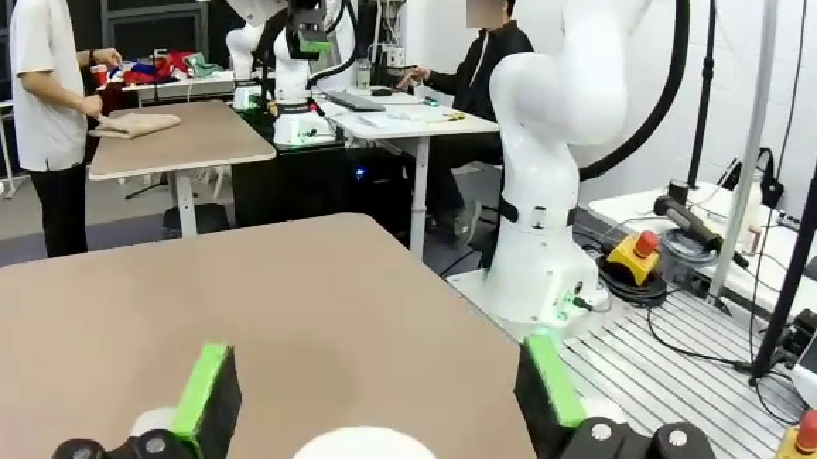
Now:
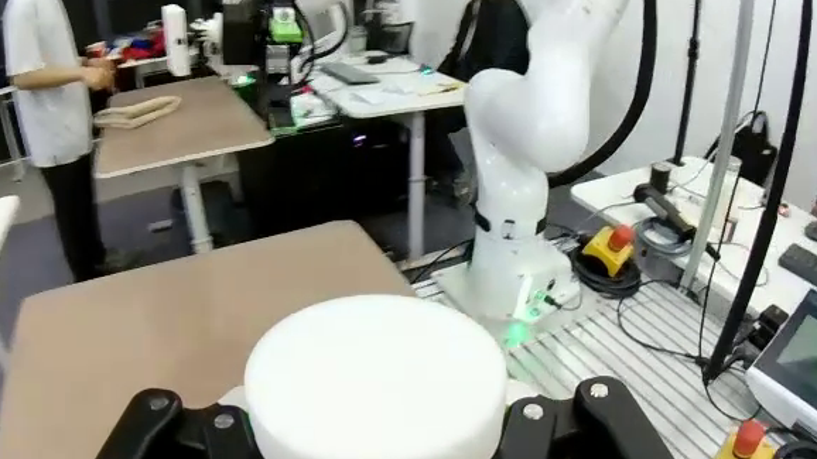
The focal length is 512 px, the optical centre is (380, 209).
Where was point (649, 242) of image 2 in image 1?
[674, 251]
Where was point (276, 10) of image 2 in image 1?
out of view
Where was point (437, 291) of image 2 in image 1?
[456, 291]
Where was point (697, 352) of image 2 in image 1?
[735, 357]
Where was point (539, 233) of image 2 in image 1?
[569, 226]
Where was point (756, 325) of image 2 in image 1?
[792, 329]
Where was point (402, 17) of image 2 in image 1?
[405, 61]
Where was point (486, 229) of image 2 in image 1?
[513, 219]
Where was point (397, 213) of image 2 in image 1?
hidden
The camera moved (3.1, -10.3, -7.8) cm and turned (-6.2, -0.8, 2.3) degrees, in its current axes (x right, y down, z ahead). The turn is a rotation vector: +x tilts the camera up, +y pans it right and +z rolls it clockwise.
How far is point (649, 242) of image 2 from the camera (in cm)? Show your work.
In image 1: (674, 251)
Lens distortion: too large to triangulate
Estimated depth ≈ 93.4 cm
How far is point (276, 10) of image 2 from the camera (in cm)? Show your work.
In image 1: out of view, so can't triangulate
Estimated depth ≈ 42.1 cm
